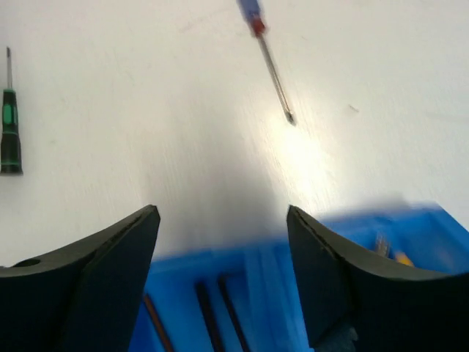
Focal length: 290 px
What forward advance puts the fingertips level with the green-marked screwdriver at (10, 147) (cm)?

14.8 cm

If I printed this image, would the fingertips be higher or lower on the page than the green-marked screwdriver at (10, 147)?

lower

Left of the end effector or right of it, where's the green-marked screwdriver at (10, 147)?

left

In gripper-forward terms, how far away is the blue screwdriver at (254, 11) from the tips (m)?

0.242 m

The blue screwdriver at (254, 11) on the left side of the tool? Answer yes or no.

no

